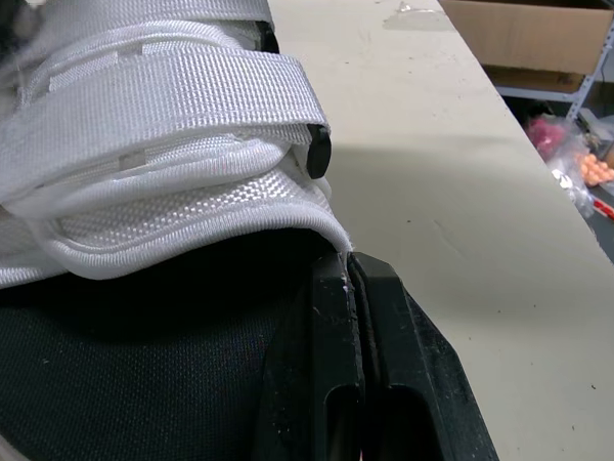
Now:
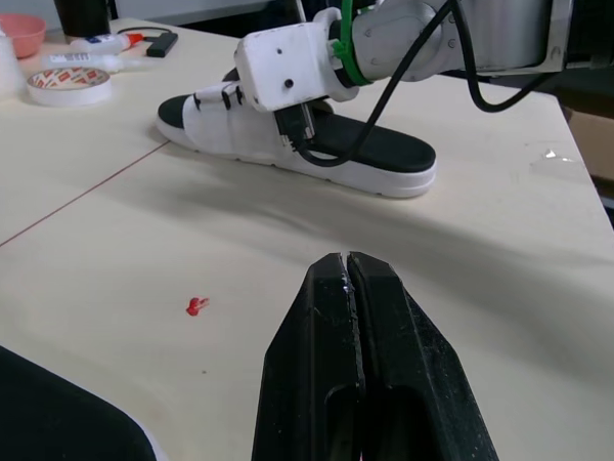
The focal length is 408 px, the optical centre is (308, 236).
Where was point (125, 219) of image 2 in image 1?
out of view
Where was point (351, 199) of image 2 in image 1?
hidden
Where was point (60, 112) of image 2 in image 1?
out of view
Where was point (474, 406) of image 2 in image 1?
on the gripper
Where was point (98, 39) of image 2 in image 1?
out of view
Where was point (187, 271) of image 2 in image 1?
out of view
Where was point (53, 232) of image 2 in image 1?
out of view
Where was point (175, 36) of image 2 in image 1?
out of view
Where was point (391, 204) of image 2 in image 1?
hidden
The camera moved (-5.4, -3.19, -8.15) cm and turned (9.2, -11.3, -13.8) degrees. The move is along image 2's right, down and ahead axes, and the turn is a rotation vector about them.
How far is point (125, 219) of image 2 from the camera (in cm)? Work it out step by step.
Match in image 1: out of view, so can't triangulate
Depth ≈ 28.8 cm
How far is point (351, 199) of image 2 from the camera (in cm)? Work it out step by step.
Match in image 1: hidden, so can't triangulate
Depth ≈ 31.7 cm
